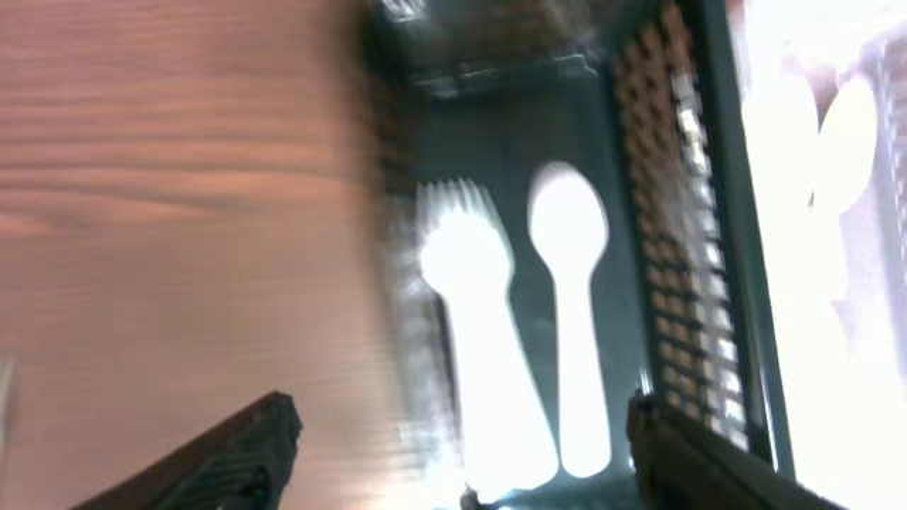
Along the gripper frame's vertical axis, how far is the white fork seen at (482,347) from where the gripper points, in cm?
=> 7.9 centimetres down.
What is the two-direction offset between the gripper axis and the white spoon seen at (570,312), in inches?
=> 2.4 inches right, 2.4 inches down.
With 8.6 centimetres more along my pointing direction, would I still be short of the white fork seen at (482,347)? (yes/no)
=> yes
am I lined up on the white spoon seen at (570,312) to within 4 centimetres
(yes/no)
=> no
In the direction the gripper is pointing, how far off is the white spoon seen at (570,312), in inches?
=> About 5.3 inches.
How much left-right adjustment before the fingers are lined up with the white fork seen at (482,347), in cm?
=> 1.4 centimetres right.
